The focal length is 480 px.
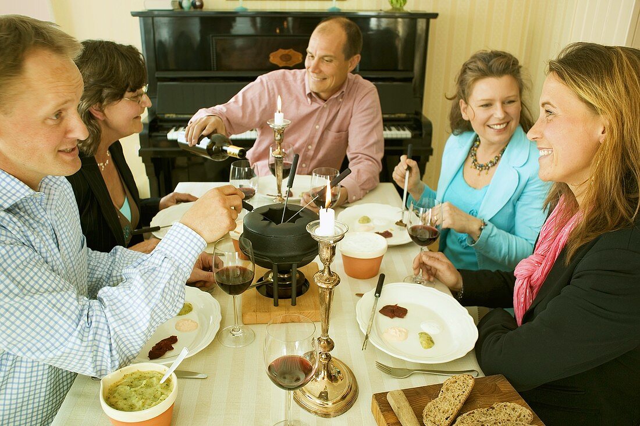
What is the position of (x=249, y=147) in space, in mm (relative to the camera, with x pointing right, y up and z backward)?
(-471, 438, -3211)

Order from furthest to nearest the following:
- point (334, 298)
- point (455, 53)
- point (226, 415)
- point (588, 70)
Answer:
point (455, 53), point (334, 298), point (588, 70), point (226, 415)

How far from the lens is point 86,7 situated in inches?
143

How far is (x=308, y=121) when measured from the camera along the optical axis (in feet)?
8.79

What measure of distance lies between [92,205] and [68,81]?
673 millimetres

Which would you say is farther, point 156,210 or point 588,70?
point 156,210

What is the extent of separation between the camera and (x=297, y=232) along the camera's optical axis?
3.93ft

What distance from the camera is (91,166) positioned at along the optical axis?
159 cm

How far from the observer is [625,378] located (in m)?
1.16

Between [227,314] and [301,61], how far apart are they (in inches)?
95.2

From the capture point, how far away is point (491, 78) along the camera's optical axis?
1884mm

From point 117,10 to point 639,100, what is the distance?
363 centimetres

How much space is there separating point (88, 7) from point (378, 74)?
2243 millimetres

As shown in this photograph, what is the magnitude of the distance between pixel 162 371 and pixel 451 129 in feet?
5.66

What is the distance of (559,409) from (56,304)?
1.18 metres

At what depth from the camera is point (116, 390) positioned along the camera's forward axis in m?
0.92

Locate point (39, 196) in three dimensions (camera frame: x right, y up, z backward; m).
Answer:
(-0.63, 0.04, -1.08)

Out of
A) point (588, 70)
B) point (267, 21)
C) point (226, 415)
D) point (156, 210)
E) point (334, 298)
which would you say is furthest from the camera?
point (267, 21)

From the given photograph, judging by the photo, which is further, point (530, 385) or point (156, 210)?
point (156, 210)

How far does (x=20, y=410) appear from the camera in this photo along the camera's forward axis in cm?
106

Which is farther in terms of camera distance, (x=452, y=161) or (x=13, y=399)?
(x=452, y=161)

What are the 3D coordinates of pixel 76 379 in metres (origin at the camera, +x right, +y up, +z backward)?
(-0.53, -0.36, -1.05)

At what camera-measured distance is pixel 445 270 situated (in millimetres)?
1472
